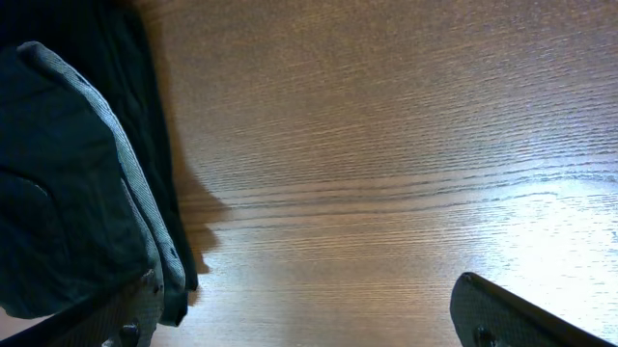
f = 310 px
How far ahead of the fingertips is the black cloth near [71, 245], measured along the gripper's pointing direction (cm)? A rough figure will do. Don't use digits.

eighteen centimetres

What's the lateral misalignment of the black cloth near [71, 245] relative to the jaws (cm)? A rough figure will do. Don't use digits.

left: twenty-three centimetres

